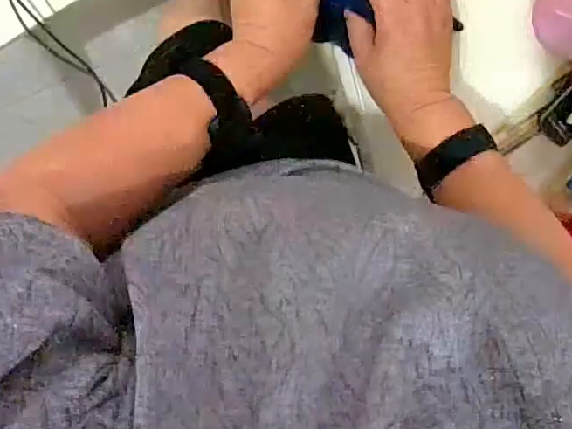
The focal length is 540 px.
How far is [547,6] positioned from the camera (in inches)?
17.34

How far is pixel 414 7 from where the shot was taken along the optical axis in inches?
15.37

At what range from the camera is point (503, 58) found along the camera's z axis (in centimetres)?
48.9

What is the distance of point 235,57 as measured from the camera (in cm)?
38.7

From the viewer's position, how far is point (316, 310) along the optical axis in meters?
0.20

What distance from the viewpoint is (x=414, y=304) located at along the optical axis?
212 millimetres

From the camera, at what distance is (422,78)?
0.41 meters

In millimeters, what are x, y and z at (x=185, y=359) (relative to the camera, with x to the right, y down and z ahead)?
(-36, 52, 187)

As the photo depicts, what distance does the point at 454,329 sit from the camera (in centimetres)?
21.0

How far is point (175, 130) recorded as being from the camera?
34.8 cm
